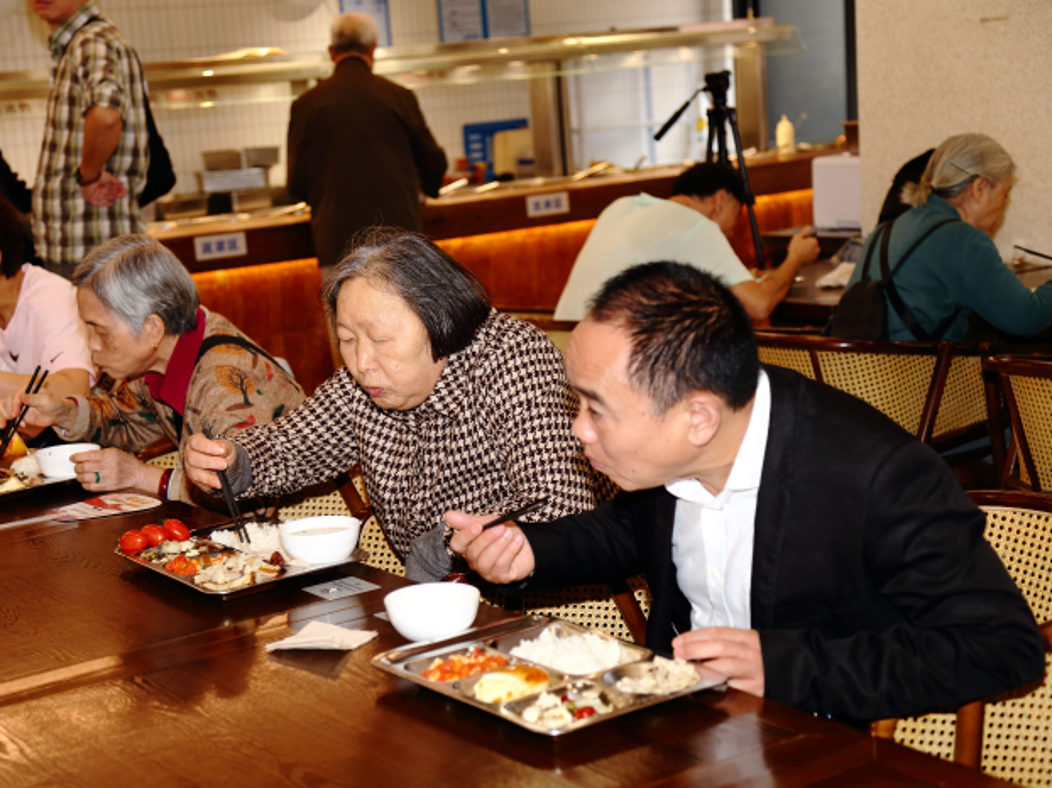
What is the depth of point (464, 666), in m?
1.397
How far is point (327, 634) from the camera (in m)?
1.546
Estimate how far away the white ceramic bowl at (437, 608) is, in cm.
152.1
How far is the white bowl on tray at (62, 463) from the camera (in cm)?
256.8
